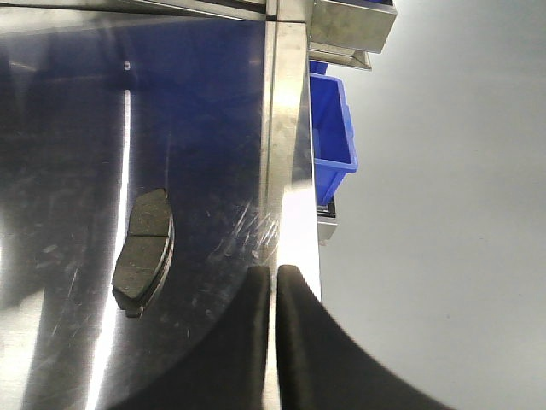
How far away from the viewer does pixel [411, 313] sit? 1.16 metres
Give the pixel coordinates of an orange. I can't find the orange in this picture.
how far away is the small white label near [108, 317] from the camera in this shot The camera can't see the small white label from here.
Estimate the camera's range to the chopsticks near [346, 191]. I can't see the chopsticks here.
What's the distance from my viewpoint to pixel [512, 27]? 2.19 metres
